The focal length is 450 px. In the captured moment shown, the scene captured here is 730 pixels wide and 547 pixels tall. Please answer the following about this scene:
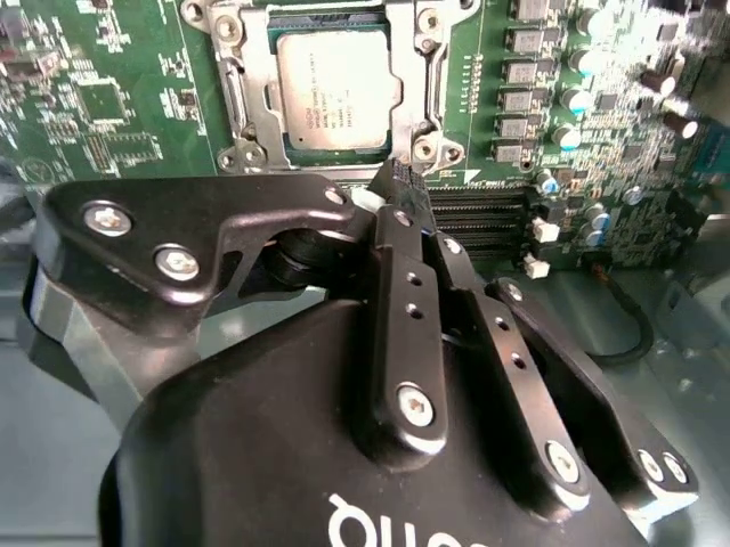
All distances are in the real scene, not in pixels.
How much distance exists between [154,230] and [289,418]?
3.9 cm

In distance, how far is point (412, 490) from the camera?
6.3 centimetres

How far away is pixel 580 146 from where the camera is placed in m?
0.19

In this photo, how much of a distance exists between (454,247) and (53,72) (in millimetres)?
164

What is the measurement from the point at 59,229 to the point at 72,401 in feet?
0.47

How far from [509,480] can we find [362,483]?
27 mm

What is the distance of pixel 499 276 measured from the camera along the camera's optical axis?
23.1cm

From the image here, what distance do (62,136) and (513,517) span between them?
0.21m

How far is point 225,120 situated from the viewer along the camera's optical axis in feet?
0.60

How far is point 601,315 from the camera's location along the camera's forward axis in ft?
0.68

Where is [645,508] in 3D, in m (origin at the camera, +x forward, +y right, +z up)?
(0.084, 0.053, -0.045)

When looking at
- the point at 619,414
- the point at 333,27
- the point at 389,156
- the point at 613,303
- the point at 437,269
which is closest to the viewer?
the point at 619,414

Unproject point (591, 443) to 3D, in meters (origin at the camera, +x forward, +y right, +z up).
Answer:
(0.096, 0.049, -0.037)

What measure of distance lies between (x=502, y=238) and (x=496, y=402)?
0.477 ft

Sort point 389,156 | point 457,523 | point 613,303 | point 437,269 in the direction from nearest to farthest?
1. point 457,523
2. point 437,269
3. point 389,156
4. point 613,303

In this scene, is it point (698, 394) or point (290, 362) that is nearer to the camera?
point (290, 362)

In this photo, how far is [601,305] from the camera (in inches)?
8.29

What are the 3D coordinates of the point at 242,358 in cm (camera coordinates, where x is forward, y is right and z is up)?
(6.9, -1.8, -1.3)

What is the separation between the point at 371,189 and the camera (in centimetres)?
16.1

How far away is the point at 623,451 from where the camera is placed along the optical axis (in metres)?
0.09

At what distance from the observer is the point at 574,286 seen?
8.75 inches

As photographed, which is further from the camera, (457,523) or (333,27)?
(333,27)

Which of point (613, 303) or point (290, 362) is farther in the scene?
point (613, 303)
